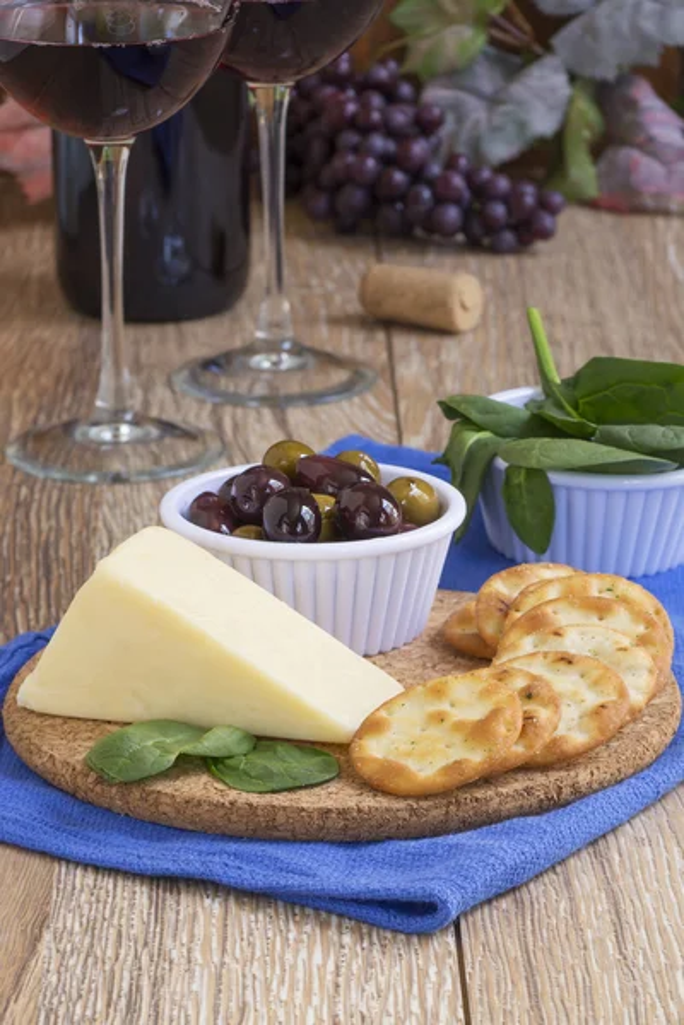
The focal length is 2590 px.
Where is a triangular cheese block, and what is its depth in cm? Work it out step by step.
Location: (197, 653)
Edges: (60, 626), (399, 691)
Span in the image = √((399 - 60)² + (691 - 626)²) = 345 px
Real span ≈ 9.3 cm
Depth = focal length × real span / span in the image = 2590 × 9.3 / 345 = 69.8 cm
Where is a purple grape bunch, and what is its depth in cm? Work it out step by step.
Location: (400, 166)
Edges: (291, 108), (548, 238)
Span in the image = √((548 - 291)² + (238 - 108)²) = 288 px
Real span ≈ 14.2 cm
Depth = focal length × real span / span in the image = 2590 × 14.2 / 288 = 127.7 cm
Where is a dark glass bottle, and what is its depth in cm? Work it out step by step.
Location: (166, 212)
Edges: (98, 315), (245, 87)
Span in the image = √((245 - 98)² + (315 - 87)²) = 271 px
Real span ≈ 11.8 cm
Depth = focal length × real span / span in the image = 2590 × 11.8 / 271 = 112.8 cm
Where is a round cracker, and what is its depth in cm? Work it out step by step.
Location: (595, 617)
Edges: (520, 615), (664, 634)
Span in the image = √((664 - 520)² + (634 - 615)²) = 145 px
Real span ≈ 4.1 cm
Depth = focal length × real span / span in the image = 2590 × 4.1 / 145 = 73.2 cm
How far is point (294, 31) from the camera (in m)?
0.981
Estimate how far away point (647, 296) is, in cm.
123.2
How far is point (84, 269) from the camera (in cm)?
116.4
